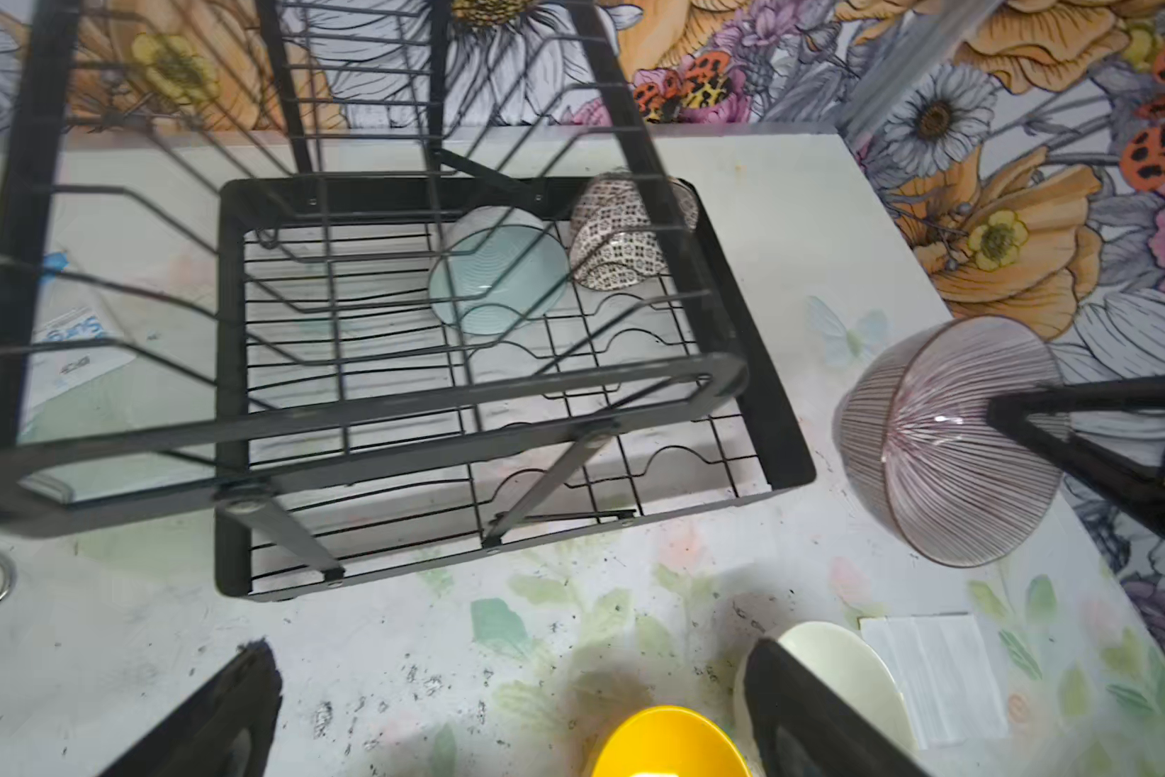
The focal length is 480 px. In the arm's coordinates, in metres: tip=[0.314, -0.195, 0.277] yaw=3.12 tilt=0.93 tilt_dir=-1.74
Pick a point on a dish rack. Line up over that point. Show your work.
Dish rack: at (2, 284)
Spot straight below the gripper: (435, 655)
Offset right in the picture ~ -0.117 m
Offset up in the picture ~ 0.074 m
Picture right, in the arm's axes = (cos(yaw), sin(yaw)) = (cos(3.12), sin(3.12)) = (-1.000, 0.022)
Picture up, in the arm's axes = (-sin(yaw), cos(yaw)) = (-0.022, -1.000)
Move = offset right * picture right + offset up * picture up = -0.117 * (-1.000, 0.022) + 0.074 * (-0.022, -1.000) = (0.115, -0.077) m
Target = tip + move = (0.314, -0.195) + (0.115, -0.077) = (0.429, -0.272) m
Length of the move = sqrt(0.115**2 + (-0.077)**2) = 0.138 m
Lined up already (within 0.02 m)? 0.138 >= 0.02, so no
